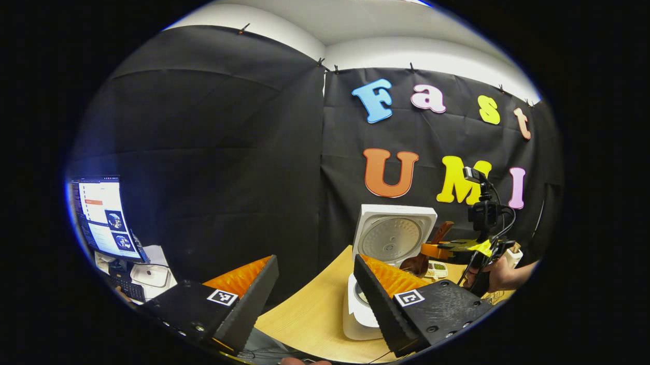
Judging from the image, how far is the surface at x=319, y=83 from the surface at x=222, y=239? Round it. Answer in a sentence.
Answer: It comes to 114 cm.
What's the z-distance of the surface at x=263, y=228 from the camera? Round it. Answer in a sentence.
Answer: The camera is 74 cm from the surface at x=263, y=228.
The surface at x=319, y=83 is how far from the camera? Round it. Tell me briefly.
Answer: 89 cm, roughly.
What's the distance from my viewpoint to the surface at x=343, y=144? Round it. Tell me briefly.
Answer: Close to 93 cm.
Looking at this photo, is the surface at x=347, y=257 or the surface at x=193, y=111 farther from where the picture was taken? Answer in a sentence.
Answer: I'd go with the surface at x=347, y=257.
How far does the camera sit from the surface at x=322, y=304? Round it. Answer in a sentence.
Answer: Its depth is about 38 cm.
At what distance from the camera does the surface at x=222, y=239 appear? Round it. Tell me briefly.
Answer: Maybe 59 cm.
